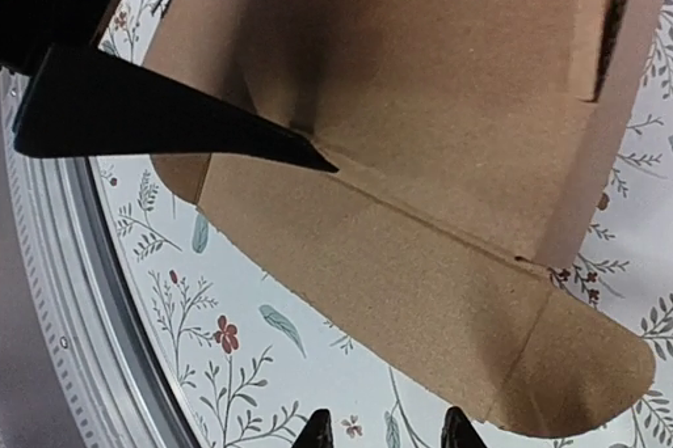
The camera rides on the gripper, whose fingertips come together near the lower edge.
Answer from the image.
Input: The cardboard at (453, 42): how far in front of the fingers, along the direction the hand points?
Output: Around 3.0 cm forward.
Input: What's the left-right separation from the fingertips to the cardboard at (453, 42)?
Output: My estimate is 1.4 cm to the right.
